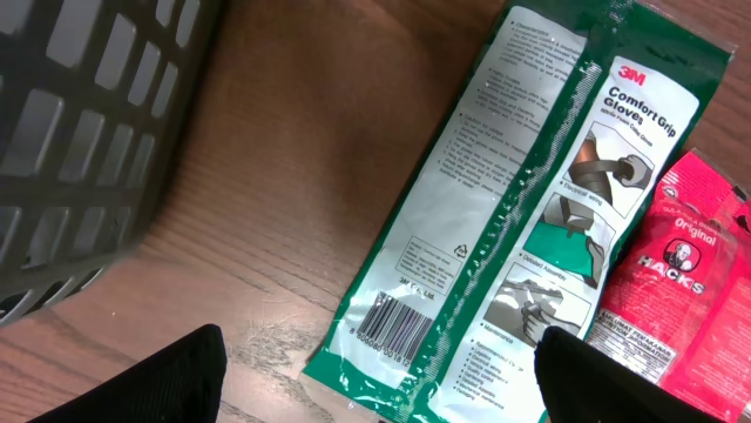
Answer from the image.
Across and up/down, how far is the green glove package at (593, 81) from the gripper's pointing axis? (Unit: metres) 0.129 meters to the right and 0.045 meters up
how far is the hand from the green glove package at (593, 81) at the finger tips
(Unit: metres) 0.213 meters
